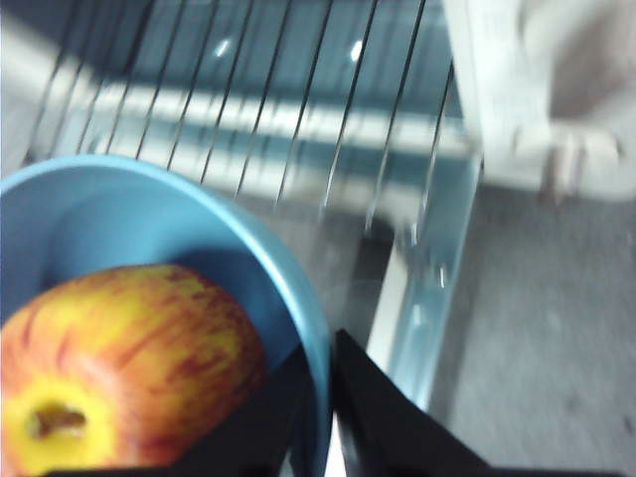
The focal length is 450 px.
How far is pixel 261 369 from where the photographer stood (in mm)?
115

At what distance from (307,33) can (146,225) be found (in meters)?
0.205

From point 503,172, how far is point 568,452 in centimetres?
13.7

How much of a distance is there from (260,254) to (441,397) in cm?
18.9

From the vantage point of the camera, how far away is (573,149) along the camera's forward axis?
0.505ft

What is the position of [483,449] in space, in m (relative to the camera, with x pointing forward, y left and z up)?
(0.227, -0.080, -0.107)

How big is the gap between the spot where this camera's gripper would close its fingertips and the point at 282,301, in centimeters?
1.9

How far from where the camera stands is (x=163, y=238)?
0.140 metres

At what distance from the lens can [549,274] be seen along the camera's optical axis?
23.2 cm

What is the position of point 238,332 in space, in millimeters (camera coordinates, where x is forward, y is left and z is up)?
(112, 22, -24)

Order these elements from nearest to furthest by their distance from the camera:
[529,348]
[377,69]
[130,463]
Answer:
[130,463]
[529,348]
[377,69]

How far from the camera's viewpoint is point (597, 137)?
150 millimetres

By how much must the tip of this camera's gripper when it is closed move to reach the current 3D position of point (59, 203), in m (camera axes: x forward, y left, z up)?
(0.000, 0.074, 0.039)

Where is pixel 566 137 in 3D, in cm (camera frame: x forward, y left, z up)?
(15.3, -8.2, 3.4)

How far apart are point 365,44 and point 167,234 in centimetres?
19.6

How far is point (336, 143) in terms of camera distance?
0.283 metres

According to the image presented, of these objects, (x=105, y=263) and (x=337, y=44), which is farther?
(x=337, y=44)

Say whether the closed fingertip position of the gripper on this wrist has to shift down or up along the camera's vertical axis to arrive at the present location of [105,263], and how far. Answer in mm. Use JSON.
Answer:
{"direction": "up", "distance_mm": 21}

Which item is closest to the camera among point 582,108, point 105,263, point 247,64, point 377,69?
point 582,108

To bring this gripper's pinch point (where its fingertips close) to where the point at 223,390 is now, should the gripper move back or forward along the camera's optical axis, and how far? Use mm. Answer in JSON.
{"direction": "back", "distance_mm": 24}

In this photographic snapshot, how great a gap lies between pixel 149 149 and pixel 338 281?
0.170 m

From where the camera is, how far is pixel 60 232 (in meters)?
0.130

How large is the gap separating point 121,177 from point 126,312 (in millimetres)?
45

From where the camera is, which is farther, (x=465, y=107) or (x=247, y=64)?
(x=247, y=64)

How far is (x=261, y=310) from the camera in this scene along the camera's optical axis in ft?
0.452

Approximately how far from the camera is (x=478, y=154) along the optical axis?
203 mm

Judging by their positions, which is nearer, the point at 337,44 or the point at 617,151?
the point at 617,151
